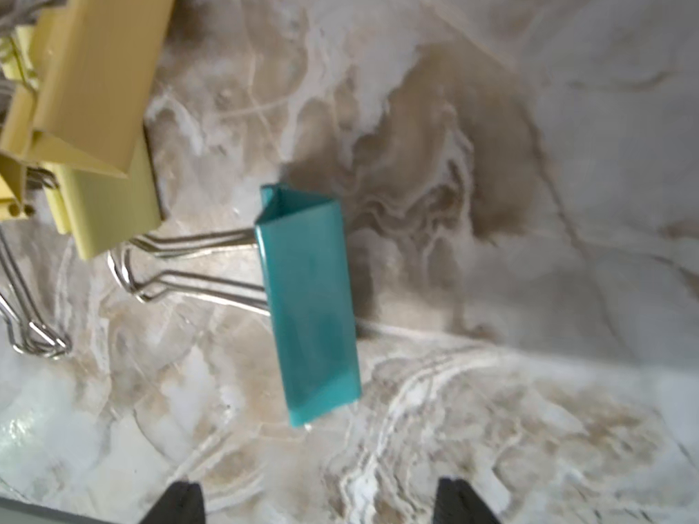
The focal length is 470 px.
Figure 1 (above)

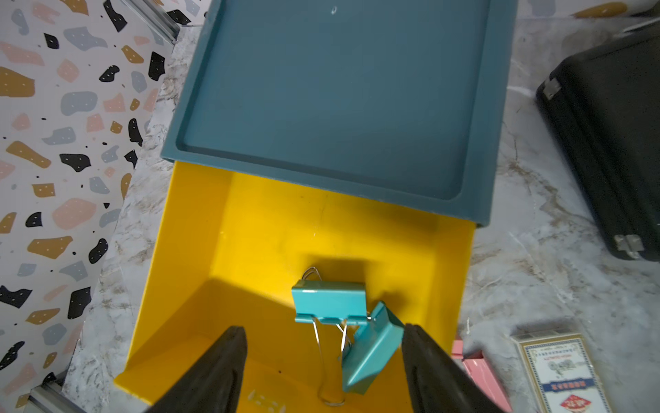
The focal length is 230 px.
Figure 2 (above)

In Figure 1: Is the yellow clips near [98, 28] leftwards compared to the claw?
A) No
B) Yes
B)
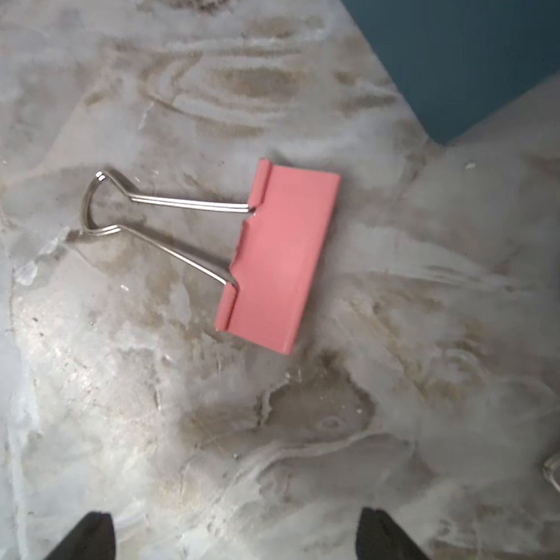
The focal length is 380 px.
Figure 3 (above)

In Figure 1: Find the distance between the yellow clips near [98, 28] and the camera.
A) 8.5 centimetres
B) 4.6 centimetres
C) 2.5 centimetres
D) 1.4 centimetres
A)
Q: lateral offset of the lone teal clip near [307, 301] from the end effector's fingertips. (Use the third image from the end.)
left: 0.4 centimetres
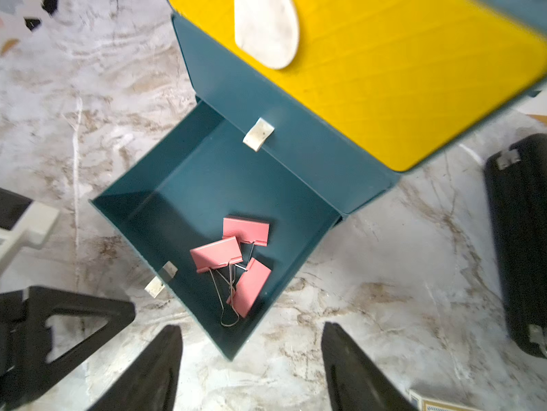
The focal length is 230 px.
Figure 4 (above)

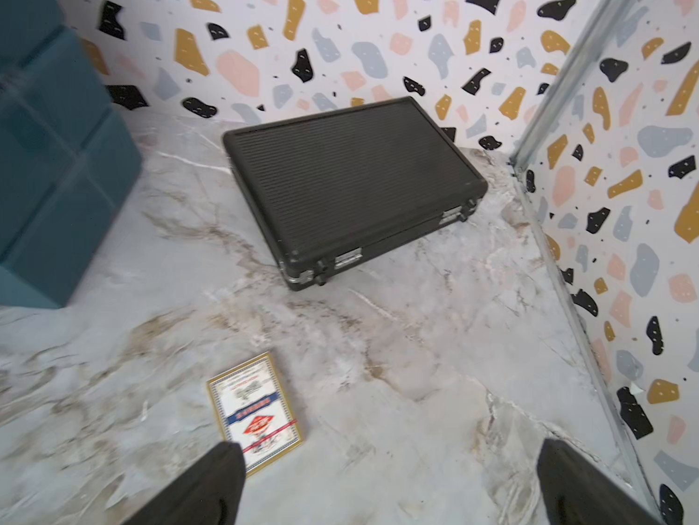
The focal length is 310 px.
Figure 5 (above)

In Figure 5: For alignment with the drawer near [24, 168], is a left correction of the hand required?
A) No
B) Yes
B)
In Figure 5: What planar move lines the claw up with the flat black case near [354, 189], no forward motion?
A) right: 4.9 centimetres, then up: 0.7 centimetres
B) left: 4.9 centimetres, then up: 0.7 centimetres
B)
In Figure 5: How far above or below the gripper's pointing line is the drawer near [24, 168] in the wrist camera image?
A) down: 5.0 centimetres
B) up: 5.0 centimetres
B)
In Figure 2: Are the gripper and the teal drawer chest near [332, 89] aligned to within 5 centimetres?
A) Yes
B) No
B)
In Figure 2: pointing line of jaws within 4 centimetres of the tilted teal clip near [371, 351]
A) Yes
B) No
B)
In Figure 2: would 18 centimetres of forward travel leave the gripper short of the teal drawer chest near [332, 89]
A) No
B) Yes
A)
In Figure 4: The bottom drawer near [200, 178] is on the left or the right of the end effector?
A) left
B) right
A)
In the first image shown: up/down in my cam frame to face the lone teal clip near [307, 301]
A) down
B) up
B)
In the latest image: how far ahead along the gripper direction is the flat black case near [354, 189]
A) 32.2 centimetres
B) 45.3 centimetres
A)
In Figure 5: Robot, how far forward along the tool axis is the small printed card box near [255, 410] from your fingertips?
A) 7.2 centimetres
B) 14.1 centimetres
B)
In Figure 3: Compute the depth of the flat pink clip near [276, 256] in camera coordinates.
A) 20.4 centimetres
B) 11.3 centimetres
B)
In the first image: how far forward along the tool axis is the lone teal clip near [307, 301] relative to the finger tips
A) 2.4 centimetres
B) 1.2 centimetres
A)
